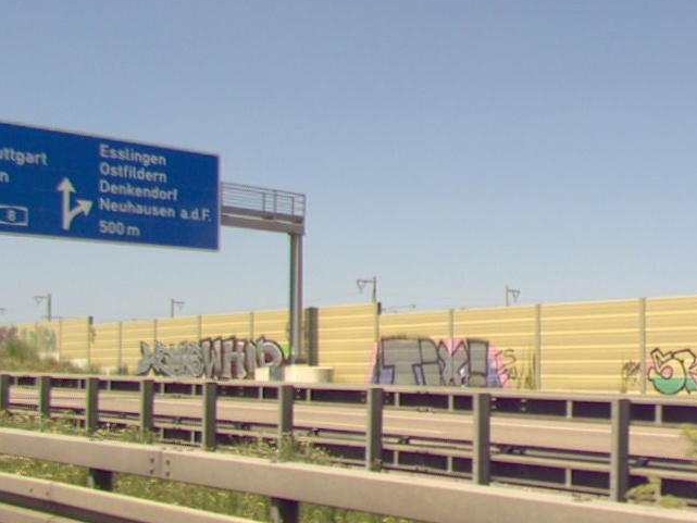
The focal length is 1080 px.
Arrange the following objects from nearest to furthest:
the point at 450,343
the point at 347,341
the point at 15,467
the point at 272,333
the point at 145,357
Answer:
the point at 15,467
the point at 450,343
the point at 347,341
the point at 272,333
the point at 145,357

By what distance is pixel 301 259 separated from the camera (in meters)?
50.0

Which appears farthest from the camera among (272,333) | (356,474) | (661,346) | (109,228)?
(272,333)

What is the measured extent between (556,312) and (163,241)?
1678cm

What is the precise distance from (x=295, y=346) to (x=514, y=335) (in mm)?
13074

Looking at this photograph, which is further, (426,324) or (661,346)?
(426,324)

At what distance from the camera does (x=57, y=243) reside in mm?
43828

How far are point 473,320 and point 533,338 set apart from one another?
3.42 metres

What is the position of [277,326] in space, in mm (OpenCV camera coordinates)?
(-3069, 3008, 52968)

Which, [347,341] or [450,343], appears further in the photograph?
[347,341]

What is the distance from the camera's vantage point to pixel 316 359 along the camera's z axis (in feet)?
165

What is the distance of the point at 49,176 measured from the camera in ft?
144

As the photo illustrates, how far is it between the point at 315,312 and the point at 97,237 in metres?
10.2

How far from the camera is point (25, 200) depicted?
43.3 m

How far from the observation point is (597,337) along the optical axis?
35.9m

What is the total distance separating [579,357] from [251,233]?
695 inches

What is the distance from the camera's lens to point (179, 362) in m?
60.4

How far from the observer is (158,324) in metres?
62.8

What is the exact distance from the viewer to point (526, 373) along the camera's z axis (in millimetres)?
38697

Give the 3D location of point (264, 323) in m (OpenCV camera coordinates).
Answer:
(-3.73, 2.91, 53.96)

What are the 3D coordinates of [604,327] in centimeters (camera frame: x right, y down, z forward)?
(848, 214, 3566)

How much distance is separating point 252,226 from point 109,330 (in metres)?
22.7

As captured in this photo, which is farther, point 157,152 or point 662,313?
point 157,152
